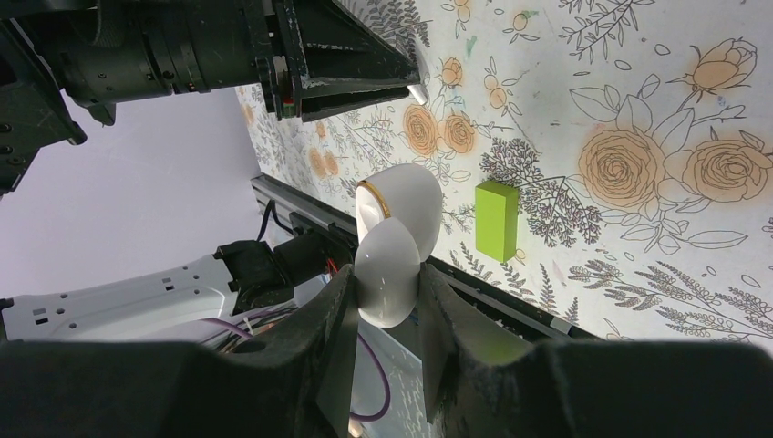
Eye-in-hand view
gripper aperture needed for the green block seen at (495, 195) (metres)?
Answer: about 0.027 m
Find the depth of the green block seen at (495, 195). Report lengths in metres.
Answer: about 0.244 m
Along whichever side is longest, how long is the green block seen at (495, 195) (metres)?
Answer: about 0.052 m
